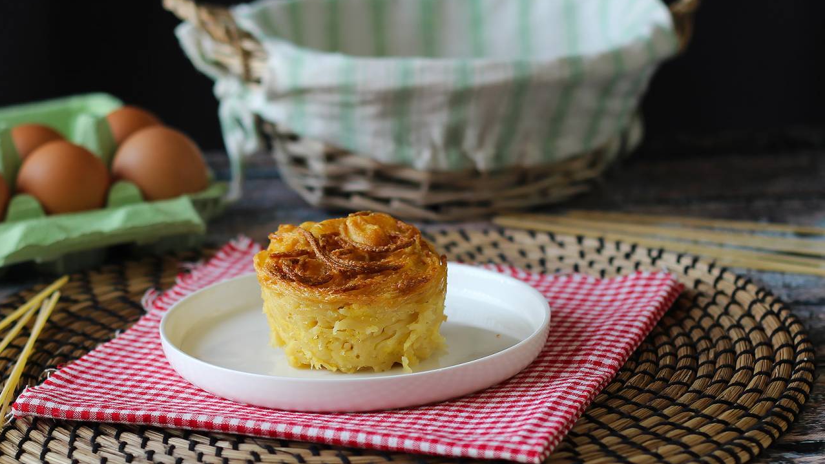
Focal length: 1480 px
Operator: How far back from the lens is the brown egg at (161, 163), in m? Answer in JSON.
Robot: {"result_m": 0.819}
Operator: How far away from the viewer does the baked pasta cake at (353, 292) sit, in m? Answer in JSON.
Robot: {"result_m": 0.587}
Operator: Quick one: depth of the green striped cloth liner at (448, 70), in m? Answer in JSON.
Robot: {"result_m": 0.786}
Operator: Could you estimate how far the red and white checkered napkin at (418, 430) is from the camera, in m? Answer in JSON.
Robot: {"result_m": 0.553}
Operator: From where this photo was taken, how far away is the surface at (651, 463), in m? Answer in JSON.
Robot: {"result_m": 0.536}
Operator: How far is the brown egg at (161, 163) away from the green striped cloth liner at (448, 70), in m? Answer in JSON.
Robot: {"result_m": 0.168}
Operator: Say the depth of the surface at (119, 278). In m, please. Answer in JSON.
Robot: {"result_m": 0.760}
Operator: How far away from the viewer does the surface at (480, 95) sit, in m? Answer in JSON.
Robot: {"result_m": 0.797}
